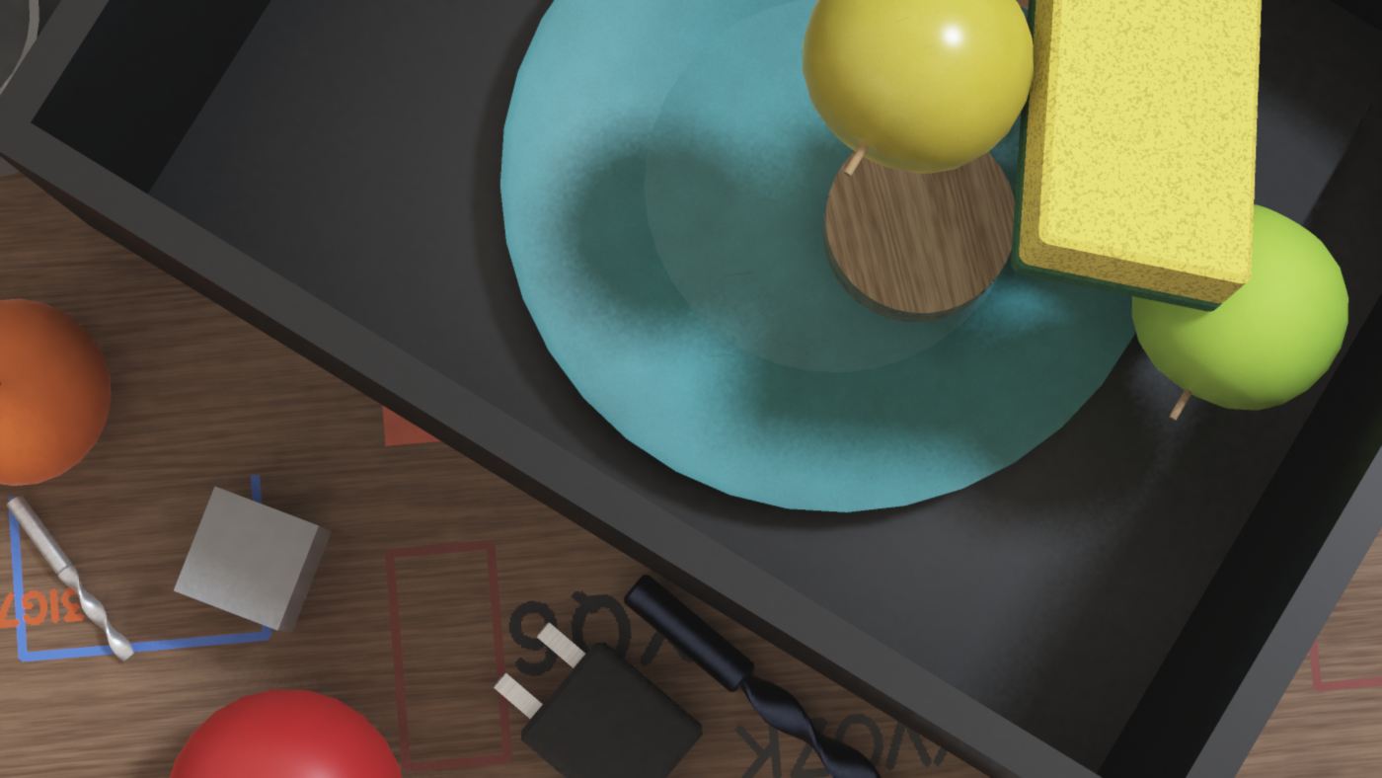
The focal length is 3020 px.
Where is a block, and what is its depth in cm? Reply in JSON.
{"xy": [252, 560], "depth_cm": 98.6}
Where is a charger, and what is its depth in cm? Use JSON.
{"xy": [602, 717], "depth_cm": 99.4}
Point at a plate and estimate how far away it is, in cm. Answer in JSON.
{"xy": [735, 282], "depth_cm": 102.6}
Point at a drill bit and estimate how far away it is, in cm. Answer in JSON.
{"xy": [739, 674], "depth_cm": 100.7}
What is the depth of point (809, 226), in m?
1.03
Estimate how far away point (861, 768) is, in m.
1.01
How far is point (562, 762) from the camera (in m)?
0.99
